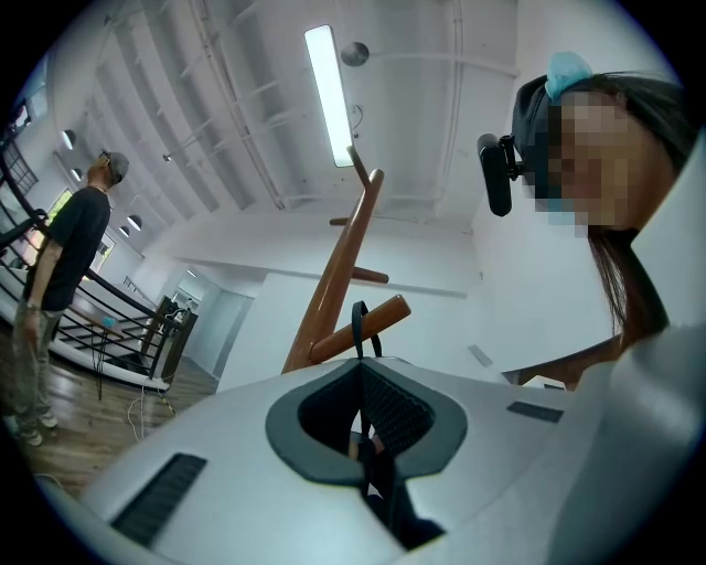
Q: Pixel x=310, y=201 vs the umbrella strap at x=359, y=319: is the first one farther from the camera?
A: Yes
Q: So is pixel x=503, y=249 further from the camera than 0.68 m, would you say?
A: Yes
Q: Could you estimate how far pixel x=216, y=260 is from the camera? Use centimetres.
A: Its depth is about 222.8 cm.
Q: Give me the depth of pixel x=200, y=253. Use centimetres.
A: Roughly 241.9 cm from the viewpoint.
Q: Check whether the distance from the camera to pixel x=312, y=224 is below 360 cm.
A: Yes
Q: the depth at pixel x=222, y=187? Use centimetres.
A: That's 246.2 cm.
